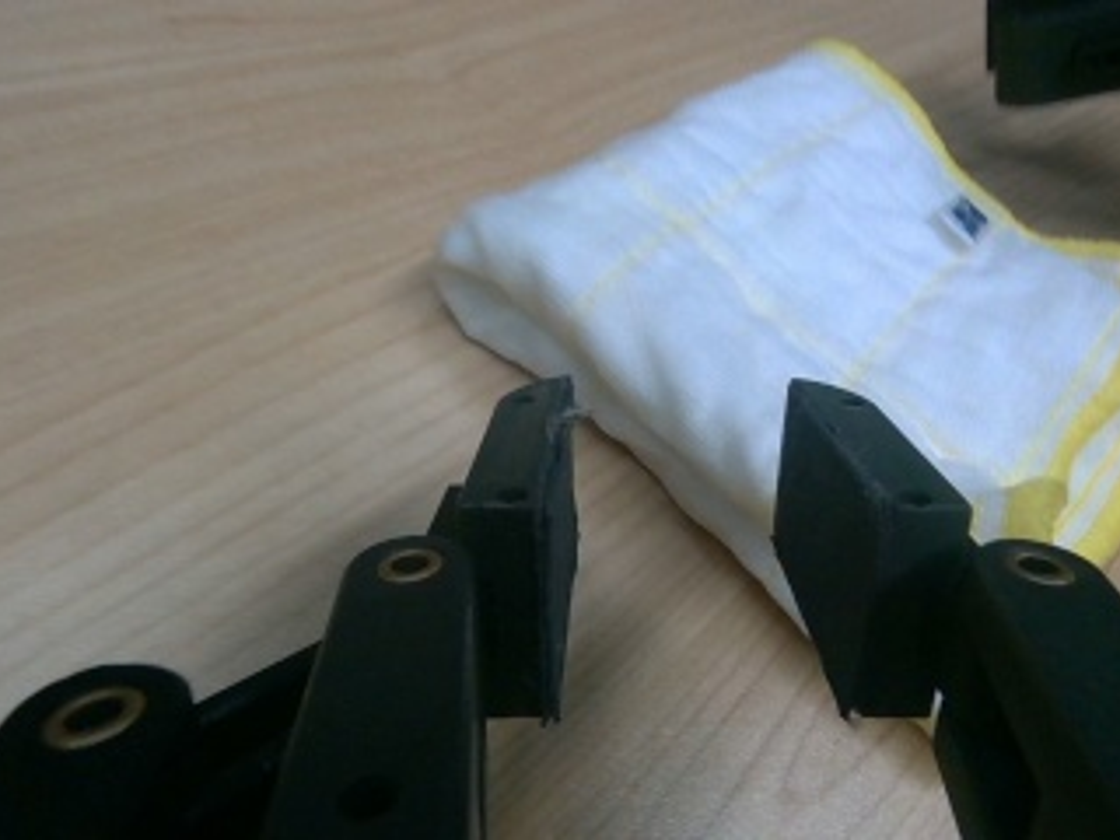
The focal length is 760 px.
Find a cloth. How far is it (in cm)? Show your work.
Position in the image: (771, 246)
Edges: (630, 137), (1113, 552)
Span in pixels = sqrt((1113 - 630)^2 + (552 - 137)^2) = 637 px
Physical span: about 13.1 cm
Depth = focal length * physical span / span in pixels = 760 * 13.1 / 637 = 15.6 cm
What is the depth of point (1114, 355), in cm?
16.3
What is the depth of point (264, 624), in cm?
11.7
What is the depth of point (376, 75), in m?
0.200
